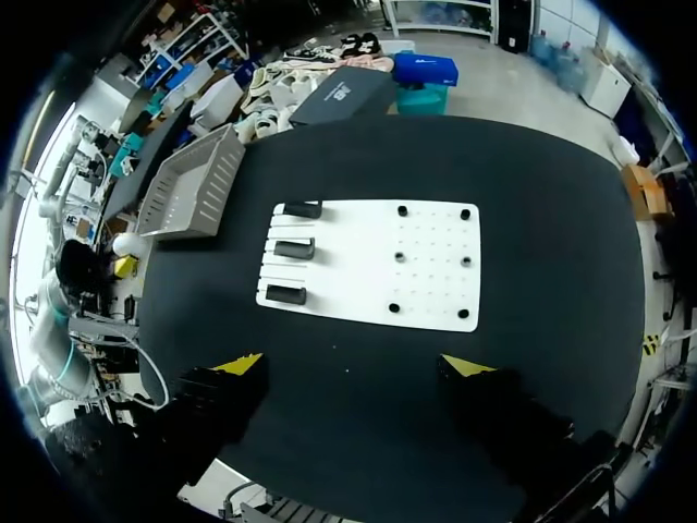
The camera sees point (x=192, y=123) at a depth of 91.8 cm.
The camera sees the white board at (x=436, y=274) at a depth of 25.6 cm.
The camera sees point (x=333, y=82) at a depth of 56.4 cm.
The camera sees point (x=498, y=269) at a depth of 24.1 cm.
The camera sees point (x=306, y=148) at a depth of 36.6 cm.
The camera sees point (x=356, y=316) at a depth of 27.4 cm.
